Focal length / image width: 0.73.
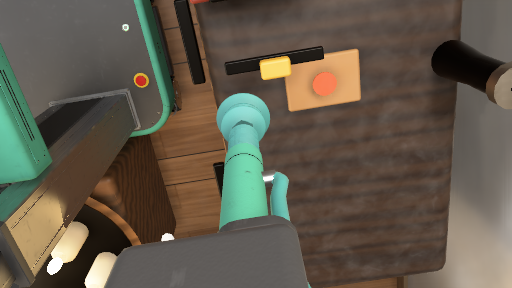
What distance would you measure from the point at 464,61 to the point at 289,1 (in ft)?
1.01

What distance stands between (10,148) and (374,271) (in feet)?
2.71

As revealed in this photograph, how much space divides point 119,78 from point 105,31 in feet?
0.48

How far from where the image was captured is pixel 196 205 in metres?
1.72

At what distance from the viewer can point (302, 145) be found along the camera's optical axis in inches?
30.15

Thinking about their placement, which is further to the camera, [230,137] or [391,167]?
[391,167]

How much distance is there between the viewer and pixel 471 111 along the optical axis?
1.02 m

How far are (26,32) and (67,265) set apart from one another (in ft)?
2.39

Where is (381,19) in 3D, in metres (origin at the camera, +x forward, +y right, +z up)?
(0.667, 0.223, 0.221)

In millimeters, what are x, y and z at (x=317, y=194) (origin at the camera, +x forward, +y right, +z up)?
(816, 134, -110)

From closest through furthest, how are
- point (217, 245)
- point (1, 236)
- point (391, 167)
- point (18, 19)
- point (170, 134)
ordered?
1. point (217, 245)
2. point (1, 236)
3. point (391, 167)
4. point (18, 19)
5. point (170, 134)

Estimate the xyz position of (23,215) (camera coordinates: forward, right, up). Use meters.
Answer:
(0.635, -0.393, -0.121)

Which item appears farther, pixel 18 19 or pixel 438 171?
pixel 18 19

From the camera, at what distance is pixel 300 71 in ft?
2.26

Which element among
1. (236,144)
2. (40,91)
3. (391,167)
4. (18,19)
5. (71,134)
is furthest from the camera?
(40,91)

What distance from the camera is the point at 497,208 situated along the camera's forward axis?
0.98 meters

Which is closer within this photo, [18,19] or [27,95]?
[18,19]

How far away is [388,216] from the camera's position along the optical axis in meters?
0.85

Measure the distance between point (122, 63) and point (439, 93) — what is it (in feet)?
2.98

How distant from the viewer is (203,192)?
1.69 metres

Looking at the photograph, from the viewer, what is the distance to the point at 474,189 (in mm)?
1075

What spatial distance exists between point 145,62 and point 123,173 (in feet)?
1.19

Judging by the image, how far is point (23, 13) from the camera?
1.11 metres
